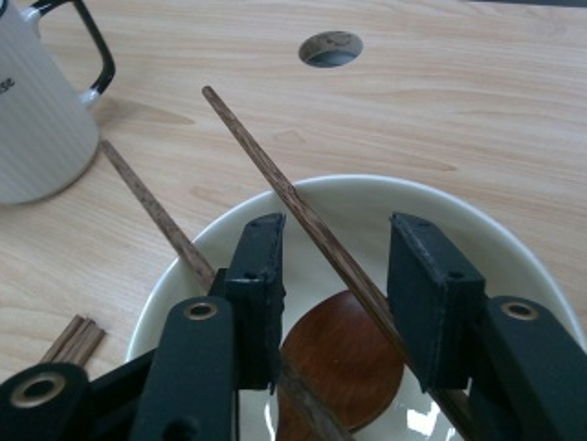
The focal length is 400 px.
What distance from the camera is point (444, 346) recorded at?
0.244 feet

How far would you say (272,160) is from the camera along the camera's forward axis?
24.6 centimetres

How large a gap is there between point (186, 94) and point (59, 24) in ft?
0.721

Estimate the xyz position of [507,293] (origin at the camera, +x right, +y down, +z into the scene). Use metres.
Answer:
(0.065, 0.022, 0.118)

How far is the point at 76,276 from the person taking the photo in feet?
0.721

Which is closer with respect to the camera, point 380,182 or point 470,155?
point 380,182

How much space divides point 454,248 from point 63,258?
0.221 m

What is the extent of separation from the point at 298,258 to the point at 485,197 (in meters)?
0.112

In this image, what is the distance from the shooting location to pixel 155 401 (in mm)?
50

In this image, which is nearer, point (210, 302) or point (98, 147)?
point (210, 302)

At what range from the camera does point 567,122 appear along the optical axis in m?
0.225

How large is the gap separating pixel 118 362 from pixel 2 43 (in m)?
0.169

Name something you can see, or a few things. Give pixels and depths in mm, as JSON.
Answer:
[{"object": "bowl", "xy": [487, 241], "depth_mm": 120}, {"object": "bench", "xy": [510, 111], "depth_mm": 238}, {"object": "spoon", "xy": [332, 355], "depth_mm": 140}]

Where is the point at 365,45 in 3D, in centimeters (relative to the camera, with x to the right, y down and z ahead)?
(5.5, -13.4, 30.2)

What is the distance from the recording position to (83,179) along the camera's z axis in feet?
0.871

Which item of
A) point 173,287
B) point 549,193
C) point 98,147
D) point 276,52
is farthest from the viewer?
point 276,52

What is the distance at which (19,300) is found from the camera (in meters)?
0.217

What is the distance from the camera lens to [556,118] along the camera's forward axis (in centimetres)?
22.8
